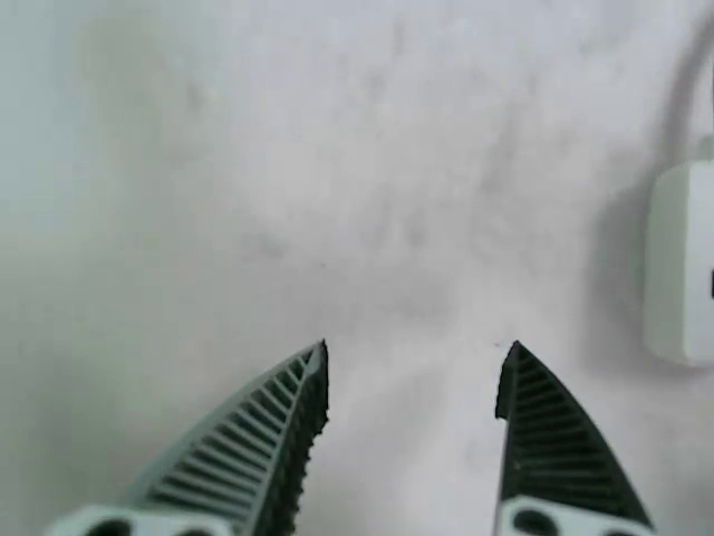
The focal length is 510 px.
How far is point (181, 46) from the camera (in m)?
0.138
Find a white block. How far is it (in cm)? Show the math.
Position in the image: (682, 262)
Edge pixels: (678, 166), (678, 361)
Size in the image = 361 - 166 = 195 px
True size ≈ 4.7 cm
Depth = focal length · true size / size in the image = 510 · 4.7 / 195 = 12.3 cm
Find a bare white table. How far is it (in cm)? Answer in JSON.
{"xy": [335, 169], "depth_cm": 13.5}
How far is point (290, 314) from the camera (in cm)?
14.1
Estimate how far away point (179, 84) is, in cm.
13.9
